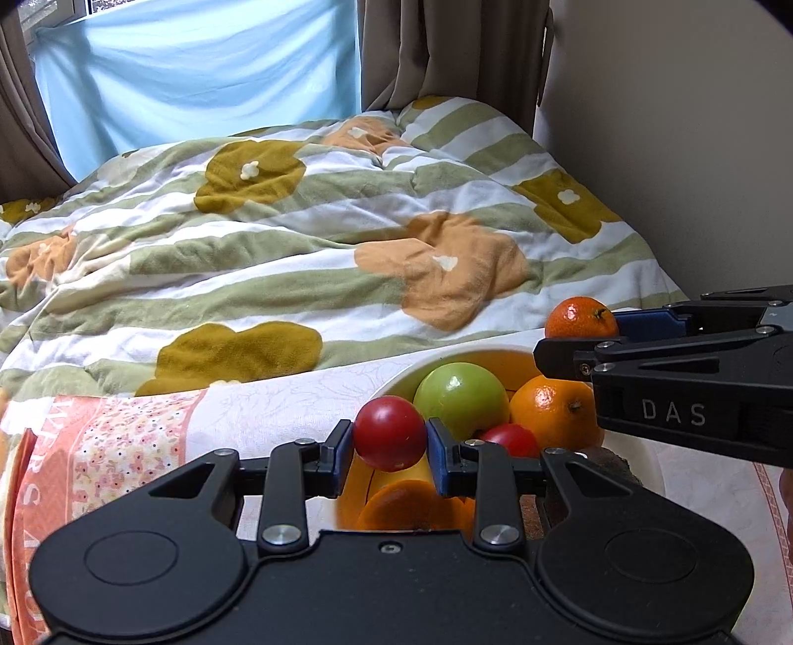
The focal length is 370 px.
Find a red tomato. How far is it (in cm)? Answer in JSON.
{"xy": [389, 433], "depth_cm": 13.6}
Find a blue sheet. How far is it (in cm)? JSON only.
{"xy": [136, 75], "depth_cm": 76.1}
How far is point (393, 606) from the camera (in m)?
0.046
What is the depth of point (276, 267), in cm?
55.3
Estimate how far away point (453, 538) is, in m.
0.062
